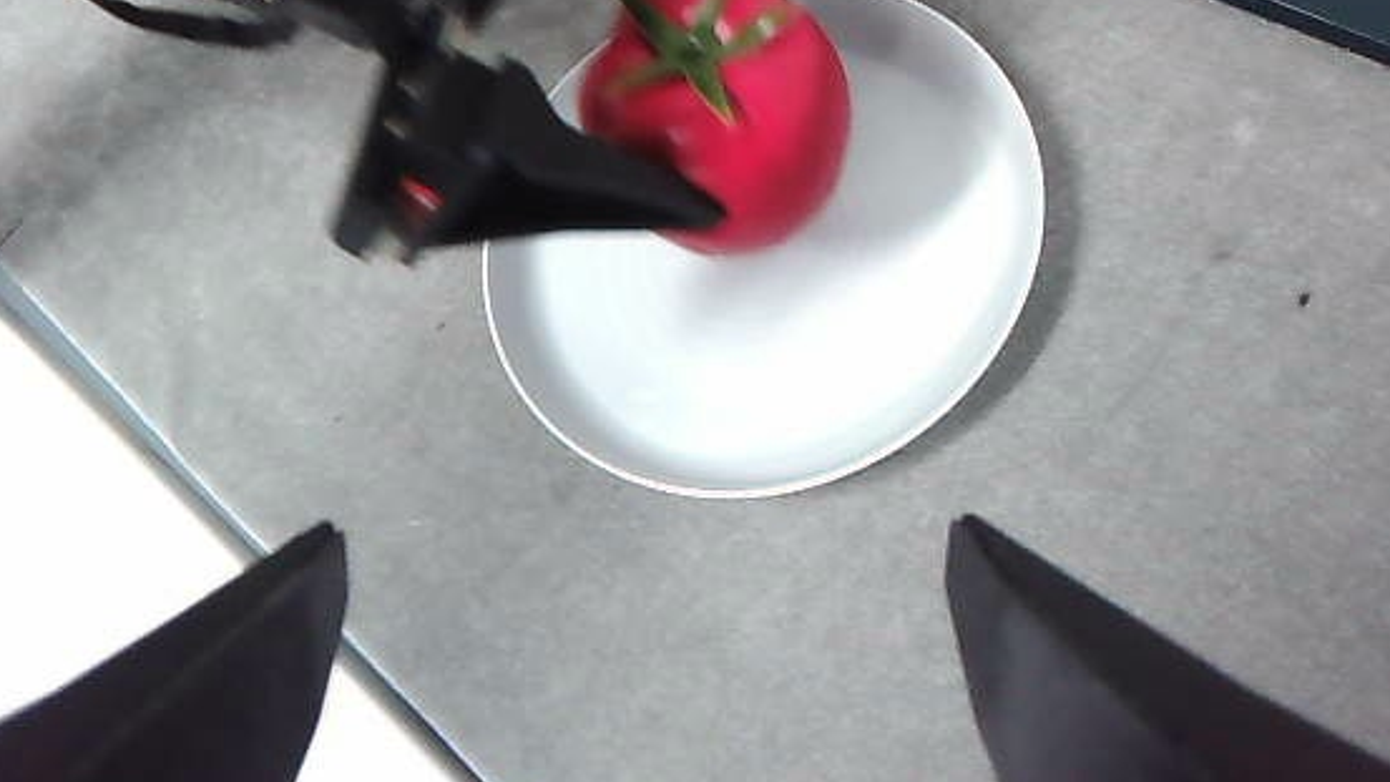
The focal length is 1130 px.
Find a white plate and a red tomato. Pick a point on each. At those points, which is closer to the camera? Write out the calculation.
White plate: at (767, 373), depth ≈ 36.1 cm
Red tomato: at (717, 79), depth ≈ 29.5 cm
Depths: 29.5 < 36.1
Answer: red tomato
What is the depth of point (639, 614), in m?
0.35
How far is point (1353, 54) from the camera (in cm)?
34.1
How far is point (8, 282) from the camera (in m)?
0.50
